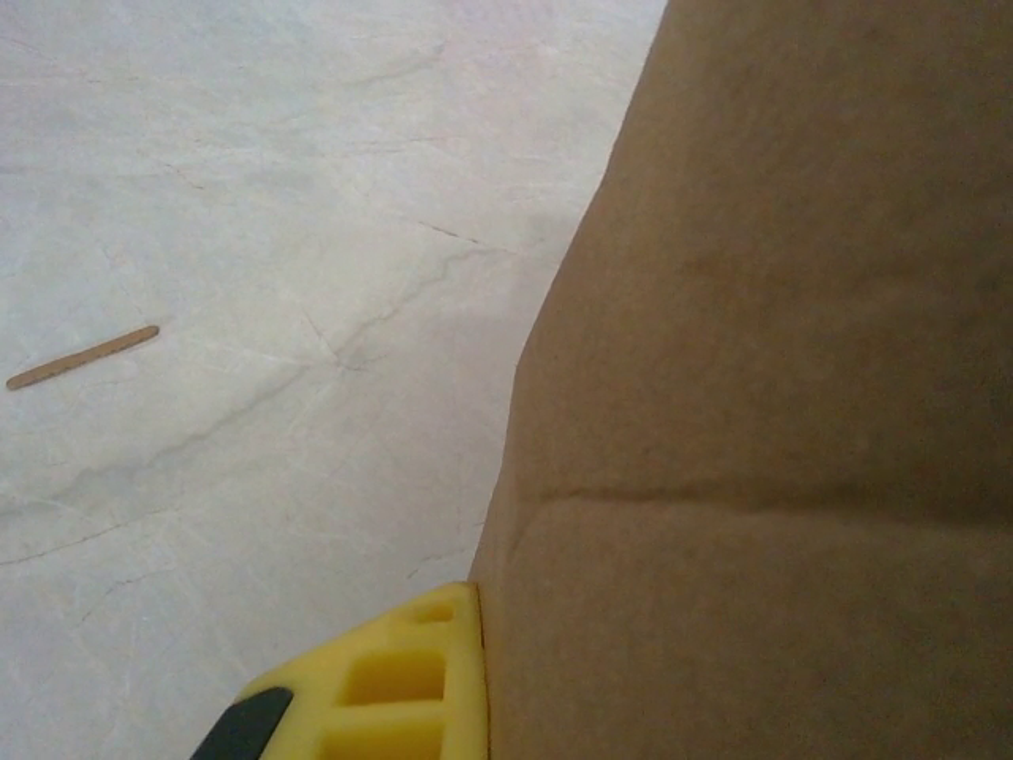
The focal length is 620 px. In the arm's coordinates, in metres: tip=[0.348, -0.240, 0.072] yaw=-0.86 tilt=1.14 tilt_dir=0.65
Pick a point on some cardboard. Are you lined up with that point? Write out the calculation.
Cardboard: pixel (747, 547)
Where the gripper would land, going straight down: (502, 617)
Gap right in the picture ≈ 0.014 m
Gap up in the picture ≈ -0.010 m (as if seen from straight overhead; perspective puts the point's pixel above the landing spot)
Picture right, in the arm's axes = (cos(yaw), sin(yaw)) = (cos(-0.86), sin(-0.86)) = (0.652, -0.758)
Picture up, in the arm's axes = (-sin(yaw), cos(yaw)) = (0.758, 0.652)
Move = gap right · picture right + gap up · picture up = 0.014 · (0.652, -0.758) + (-0.010) · (0.758, 0.652) = (0.002, -0.017) m
Goal = tip + move = (0.348, -0.240) + (0.002, -0.017) = (0.350, -0.257) m
Length of the move = √(0.002² + (-0.017)²) = 0.017 m
Lined up (within 0.02 m)? 0.017 < 0.02, so yes
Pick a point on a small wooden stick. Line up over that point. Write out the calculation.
Small wooden stick: pixel (54, 368)
Where the gripper would land, going straight down: (502, 617)
Gap right in the picture ≈ -0.119 m
Gap up in the picture ≈ 0.080 m
Picture right, in the arm's axes = (cos(yaw), sin(yaw)) = (cos(-0.86), sin(-0.86)) = (0.652, -0.758)
Picture up, in the arm's axes = (-sin(yaw), cos(yaw)) = (0.758, 0.652)
Move = gap right · picture right + gap up · picture up = -0.119 · (0.652, -0.758) + 0.080 · (0.758, 0.652) = (-0.017, 0.142) m
Goal = tip + move = (0.348, -0.240) + (-0.017, 0.142) = (0.331, -0.098) m
Length of the move = √((-0.017)² + 0.142²) = 0.143 m
Already lined up (within 0.02 m)? 0.143 ≥ 0.02, so no
